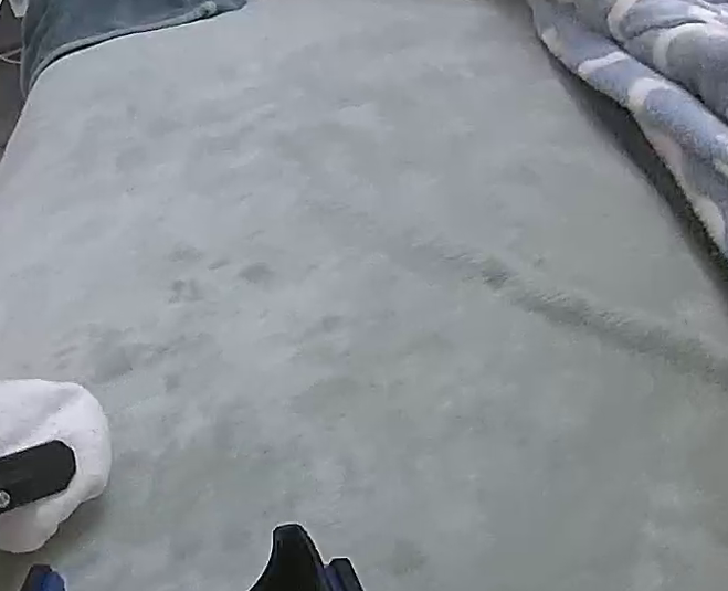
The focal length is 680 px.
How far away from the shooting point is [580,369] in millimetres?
289

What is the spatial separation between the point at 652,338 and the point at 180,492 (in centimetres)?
21.9

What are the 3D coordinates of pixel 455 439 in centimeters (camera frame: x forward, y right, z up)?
(26.4, 3.7, -5.5)

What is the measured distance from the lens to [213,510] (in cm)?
24.3

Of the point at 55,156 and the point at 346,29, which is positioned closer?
the point at 55,156

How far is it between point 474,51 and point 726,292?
400mm

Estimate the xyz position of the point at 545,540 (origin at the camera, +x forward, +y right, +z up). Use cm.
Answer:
(22.4, 6.7, -8.2)

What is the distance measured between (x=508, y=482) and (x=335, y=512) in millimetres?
67

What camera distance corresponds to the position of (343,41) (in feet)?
2.30

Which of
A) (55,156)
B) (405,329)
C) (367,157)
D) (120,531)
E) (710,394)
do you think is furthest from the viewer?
(55,156)

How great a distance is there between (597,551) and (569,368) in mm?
92

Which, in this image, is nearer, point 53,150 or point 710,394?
point 710,394

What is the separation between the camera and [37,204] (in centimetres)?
48.0

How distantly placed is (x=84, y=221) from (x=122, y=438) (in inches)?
8.64

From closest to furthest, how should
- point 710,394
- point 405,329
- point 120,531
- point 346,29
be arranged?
point 120,531 < point 710,394 < point 405,329 < point 346,29

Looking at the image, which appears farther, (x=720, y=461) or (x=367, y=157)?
(x=367, y=157)

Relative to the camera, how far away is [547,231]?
14.96 inches

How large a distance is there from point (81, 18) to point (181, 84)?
0.41 m

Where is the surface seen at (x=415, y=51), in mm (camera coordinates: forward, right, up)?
(651, 62, 243)

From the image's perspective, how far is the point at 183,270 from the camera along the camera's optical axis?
0.38 m

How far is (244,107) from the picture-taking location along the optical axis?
56.8 cm

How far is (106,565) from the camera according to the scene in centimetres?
22.4

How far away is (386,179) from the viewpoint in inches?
17.30
